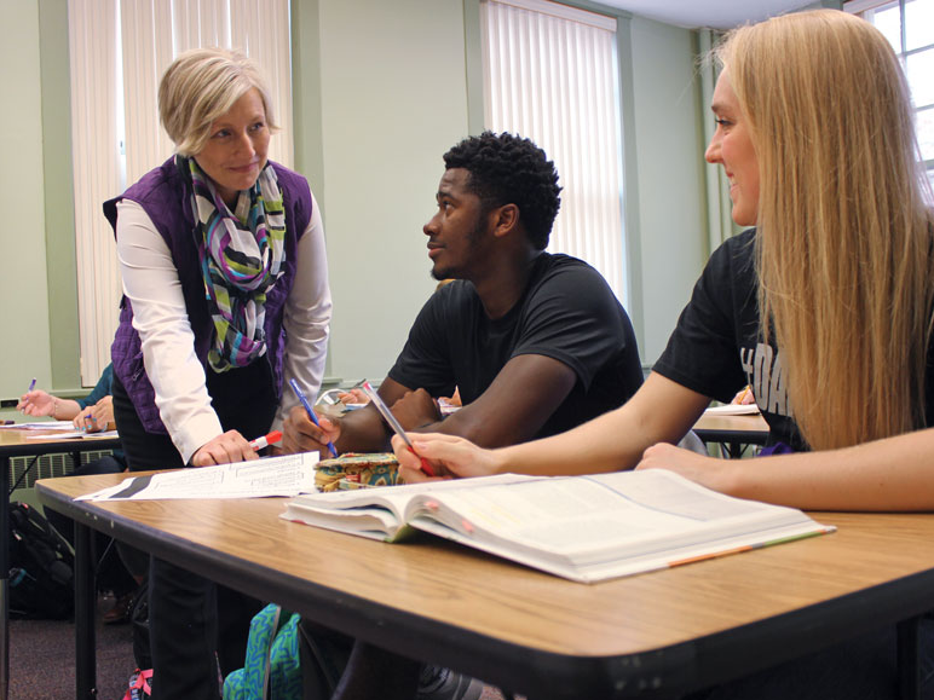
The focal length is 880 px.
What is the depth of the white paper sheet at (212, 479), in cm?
119.0
